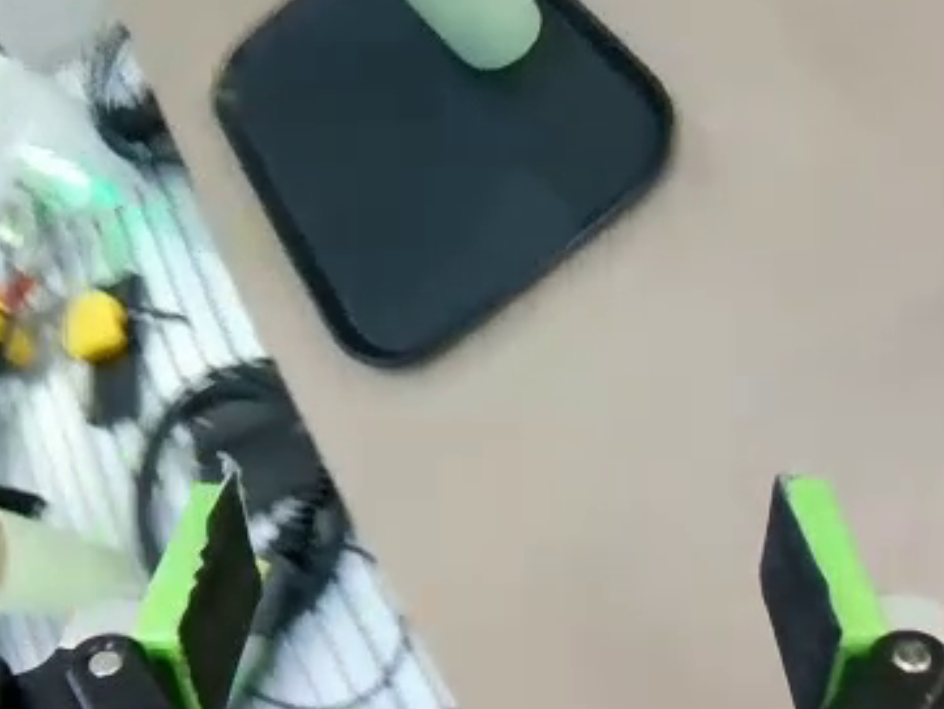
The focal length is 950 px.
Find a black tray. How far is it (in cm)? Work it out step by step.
Location: (426, 183)
Edges: (286, 243), (579, 5)
Span in the image = sqrt((579 - 286)**2 + (243 - 5)**2) = 377 px
Physical span ~ 26.2 cm
Depth = focal length * physical span / span in the image = 950 * 26.2 / 377 = 66.0 cm
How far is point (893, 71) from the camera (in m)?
0.538
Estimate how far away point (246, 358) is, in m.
0.824
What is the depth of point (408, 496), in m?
0.557
